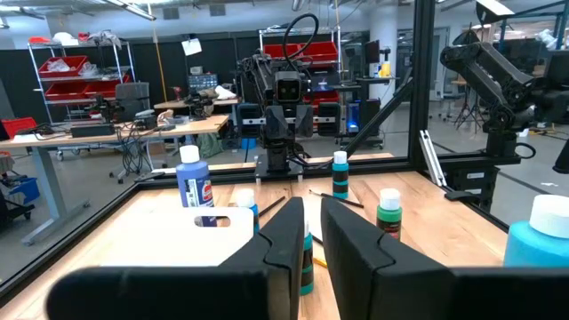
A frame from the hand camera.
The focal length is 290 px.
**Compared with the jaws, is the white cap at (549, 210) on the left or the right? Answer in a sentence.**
The white cap at (549, 210) lies to the gripper's right.

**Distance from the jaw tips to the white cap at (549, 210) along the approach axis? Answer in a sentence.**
The approach-axis offset between the TCP and the white cap at (549, 210) is 82 mm.

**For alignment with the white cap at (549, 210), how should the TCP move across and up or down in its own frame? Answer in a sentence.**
To line the gripper up with the white cap at (549, 210) in its own frame, it should move 175 mm right and 45 mm down.

